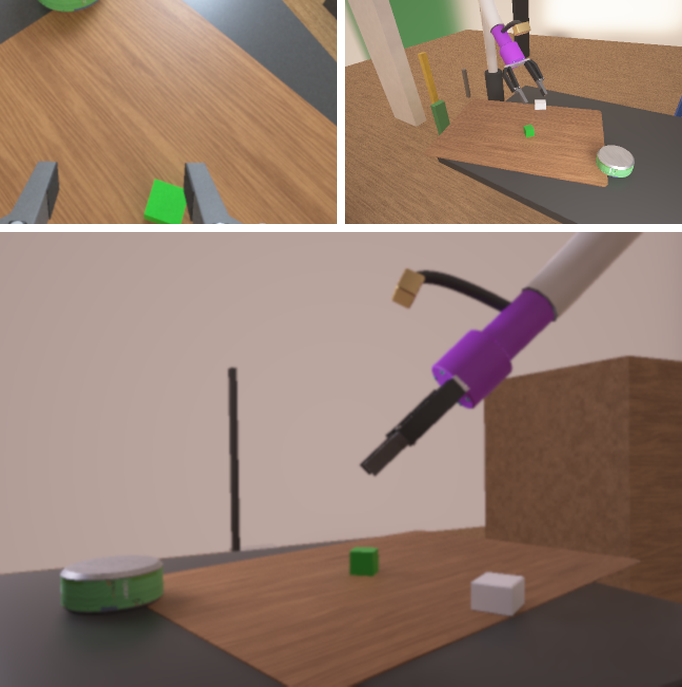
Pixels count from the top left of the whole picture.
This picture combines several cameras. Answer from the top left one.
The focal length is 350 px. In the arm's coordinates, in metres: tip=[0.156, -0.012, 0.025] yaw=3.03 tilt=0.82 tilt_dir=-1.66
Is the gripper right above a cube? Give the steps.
Cube: pixel (165, 205)
Where the gripper would land, going straight down: (127, 209)
Offset right in the image ≈ 0.028 m
Offset up in the image ≈ -0.001 m
Image right, in the arm's axes = (cos(yaw), sin(yaw)) = (cos(3.03), sin(3.03)) = (-0.994, 0.111)
Image up, in the arm's axes = (-sin(yaw), cos(yaw)) = (-0.111, -0.994)
Move = offset right * image right + offset up * image up = 0.028 * (-0.994, 0.111) + (-0.001) * (-0.111, -0.994) = (-0.028, 0.004) m
New position = tip + move = (0.156, -0.012) + (-0.028, 0.004) = (0.128, -0.008) m
Length of the move = sqrt((-0.028)^2 + 0.004^2) = 0.028 m
Lined up (within 0.02 m)? 0.028 >= 0.02, so no
